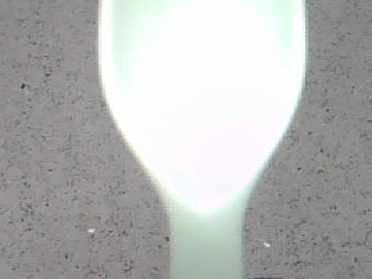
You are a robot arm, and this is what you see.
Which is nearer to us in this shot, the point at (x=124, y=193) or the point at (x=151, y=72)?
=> the point at (x=151, y=72)
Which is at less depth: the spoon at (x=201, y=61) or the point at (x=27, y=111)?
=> the spoon at (x=201, y=61)
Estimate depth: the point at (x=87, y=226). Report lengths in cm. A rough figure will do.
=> approx. 44 cm
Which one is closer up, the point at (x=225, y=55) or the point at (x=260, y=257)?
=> the point at (x=225, y=55)
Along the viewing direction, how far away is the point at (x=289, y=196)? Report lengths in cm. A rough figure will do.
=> approx. 46 cm
